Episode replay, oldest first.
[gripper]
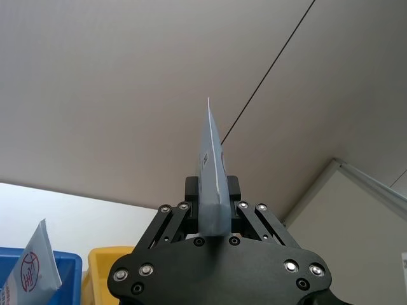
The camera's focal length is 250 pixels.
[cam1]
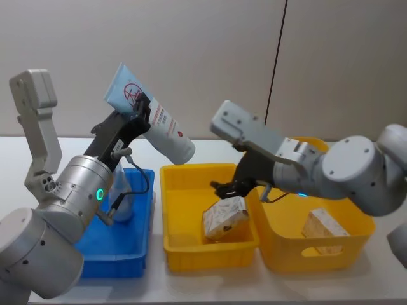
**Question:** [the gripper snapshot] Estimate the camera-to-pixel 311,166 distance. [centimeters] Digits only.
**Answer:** 80

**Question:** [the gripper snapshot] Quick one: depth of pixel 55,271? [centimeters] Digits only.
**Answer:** 23

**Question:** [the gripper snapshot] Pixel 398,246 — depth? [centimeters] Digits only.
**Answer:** 63

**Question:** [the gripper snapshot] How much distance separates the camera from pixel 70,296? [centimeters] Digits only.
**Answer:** 37

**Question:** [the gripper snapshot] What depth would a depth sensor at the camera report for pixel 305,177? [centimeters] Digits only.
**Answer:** 83

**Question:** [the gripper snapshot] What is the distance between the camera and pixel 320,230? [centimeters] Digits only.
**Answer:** 80

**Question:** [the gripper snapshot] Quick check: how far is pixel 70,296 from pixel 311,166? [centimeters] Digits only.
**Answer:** 72

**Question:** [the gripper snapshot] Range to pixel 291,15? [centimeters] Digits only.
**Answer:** 50

